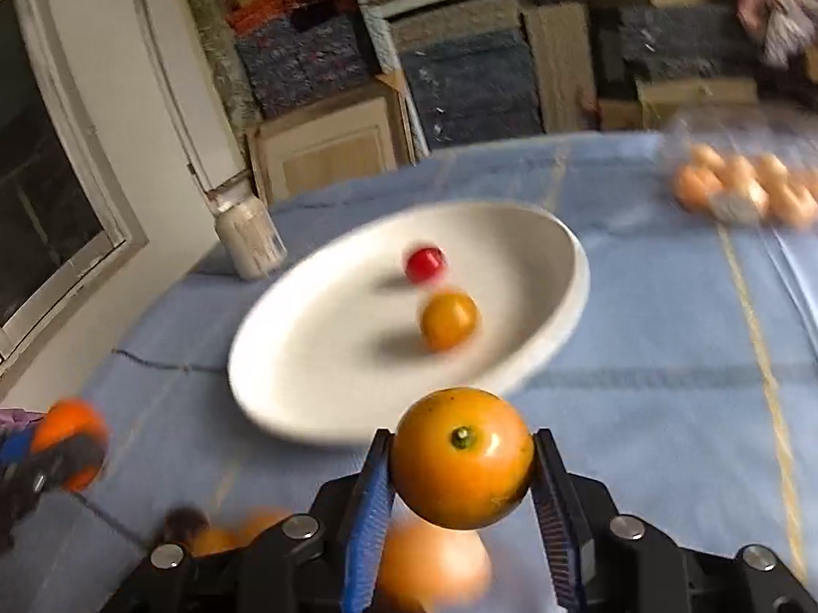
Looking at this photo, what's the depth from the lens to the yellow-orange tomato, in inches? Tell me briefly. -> I'd say 3.8 inches.
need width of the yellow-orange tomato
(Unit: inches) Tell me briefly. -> Maybe 1.4 inches.
